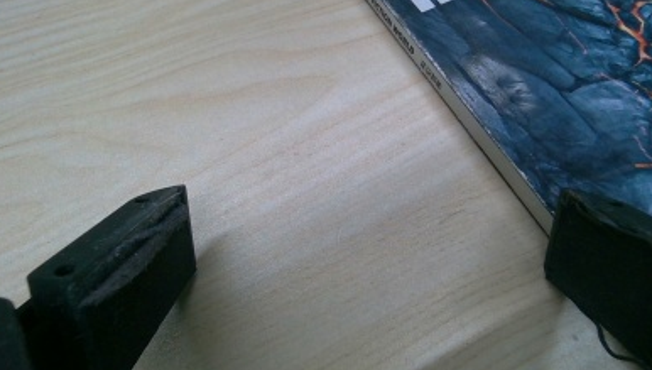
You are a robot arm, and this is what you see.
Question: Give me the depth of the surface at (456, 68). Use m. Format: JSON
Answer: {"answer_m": 0.120}

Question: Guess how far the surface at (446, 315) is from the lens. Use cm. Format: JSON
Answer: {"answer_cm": 9.3}

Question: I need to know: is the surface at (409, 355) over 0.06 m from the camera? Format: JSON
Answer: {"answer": true}

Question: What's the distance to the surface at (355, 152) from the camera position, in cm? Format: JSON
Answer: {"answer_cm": 11.4}

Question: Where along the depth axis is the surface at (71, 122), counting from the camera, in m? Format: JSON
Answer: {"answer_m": 0.123}

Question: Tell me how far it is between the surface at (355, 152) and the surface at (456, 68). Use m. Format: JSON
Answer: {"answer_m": 0.045}

